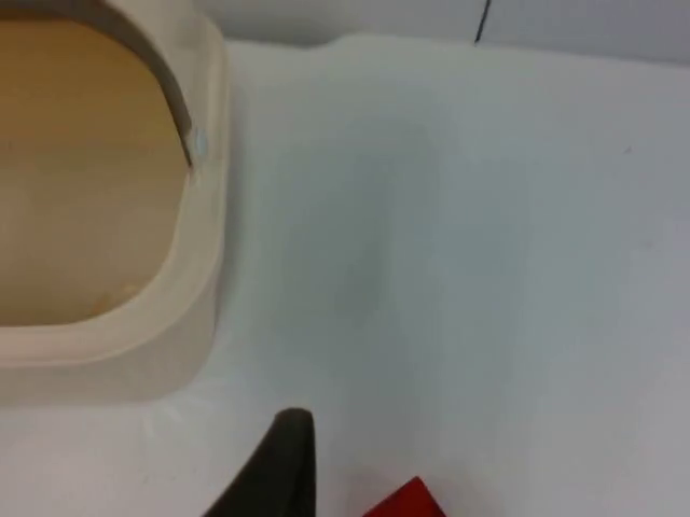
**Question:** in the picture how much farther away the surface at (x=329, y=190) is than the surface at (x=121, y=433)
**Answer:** about 3.9 inches

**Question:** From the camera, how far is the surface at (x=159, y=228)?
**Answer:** about 19.3 inches

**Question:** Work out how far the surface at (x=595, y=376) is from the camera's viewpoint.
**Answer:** about 18.2 inches

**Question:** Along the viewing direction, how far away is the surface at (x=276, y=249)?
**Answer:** about 19.5 inches

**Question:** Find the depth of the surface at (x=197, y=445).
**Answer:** about 16.6 inches

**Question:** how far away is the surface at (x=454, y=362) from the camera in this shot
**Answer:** about 18.1 inches

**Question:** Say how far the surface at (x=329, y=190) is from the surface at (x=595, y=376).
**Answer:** about 9.5 inches

